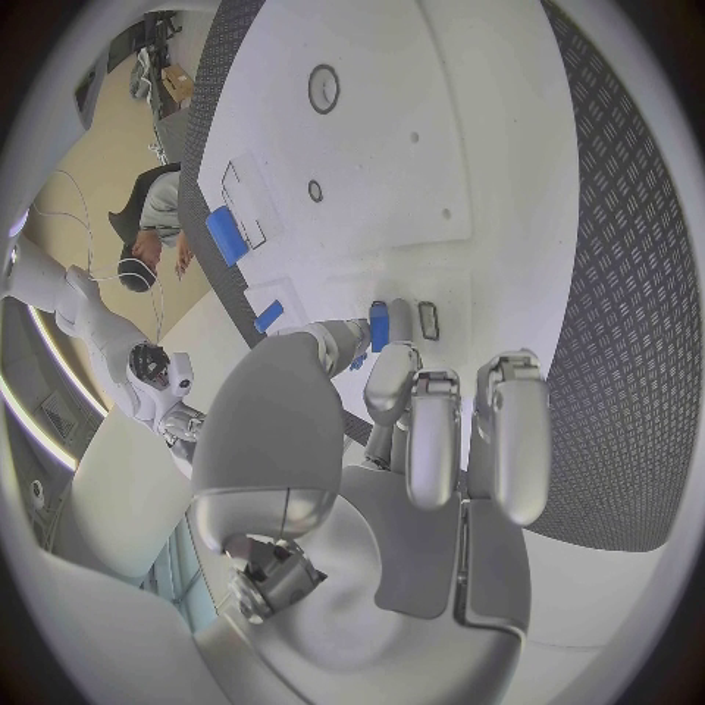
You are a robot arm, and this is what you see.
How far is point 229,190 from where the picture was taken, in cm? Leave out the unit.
14.1

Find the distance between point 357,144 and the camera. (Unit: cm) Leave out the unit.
7.7

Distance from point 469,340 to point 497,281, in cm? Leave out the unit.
3.4

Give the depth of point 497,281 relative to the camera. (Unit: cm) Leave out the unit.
8.1

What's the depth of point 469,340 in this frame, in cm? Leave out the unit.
10.8

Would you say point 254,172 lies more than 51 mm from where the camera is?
yes

